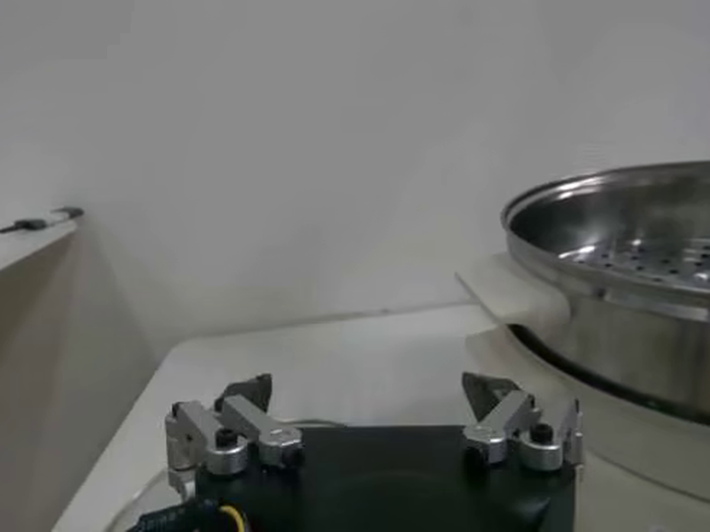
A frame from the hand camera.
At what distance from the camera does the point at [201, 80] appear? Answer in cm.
~61.4 centimetres
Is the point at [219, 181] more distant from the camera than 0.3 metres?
yes
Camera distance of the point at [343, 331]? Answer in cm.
~68.0 centimetres
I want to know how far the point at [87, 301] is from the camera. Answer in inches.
~28.0 inches
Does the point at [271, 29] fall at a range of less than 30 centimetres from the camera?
no
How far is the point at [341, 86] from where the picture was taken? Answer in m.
~0.616 metres
